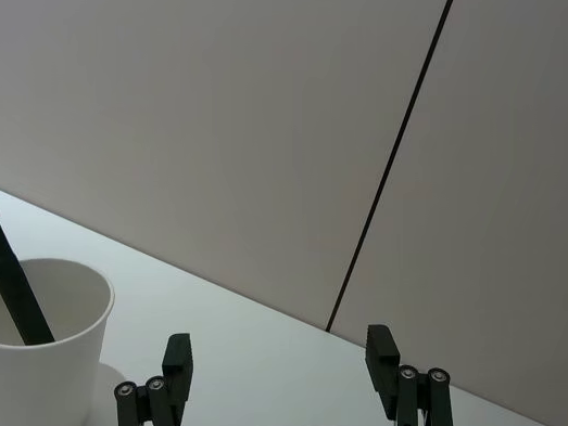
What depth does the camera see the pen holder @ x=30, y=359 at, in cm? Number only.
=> 26
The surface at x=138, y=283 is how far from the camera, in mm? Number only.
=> 532
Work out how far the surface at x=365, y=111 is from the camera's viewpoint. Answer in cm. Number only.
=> 44
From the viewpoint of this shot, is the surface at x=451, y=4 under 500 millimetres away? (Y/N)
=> Y
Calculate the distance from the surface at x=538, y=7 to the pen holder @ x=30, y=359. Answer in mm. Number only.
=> 473
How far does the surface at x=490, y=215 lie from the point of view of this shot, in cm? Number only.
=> 44
